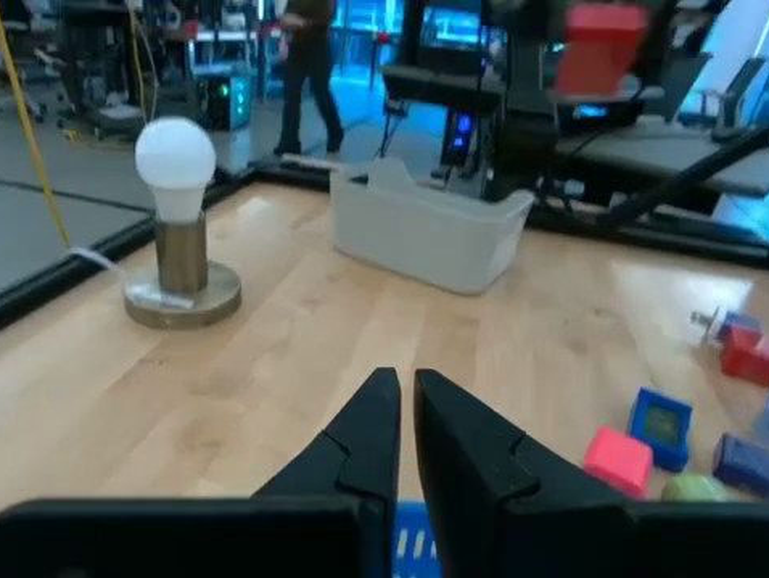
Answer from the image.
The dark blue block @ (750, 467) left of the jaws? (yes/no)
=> No
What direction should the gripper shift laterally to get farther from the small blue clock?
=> Left
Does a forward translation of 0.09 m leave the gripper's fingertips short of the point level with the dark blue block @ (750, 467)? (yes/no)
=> Yes
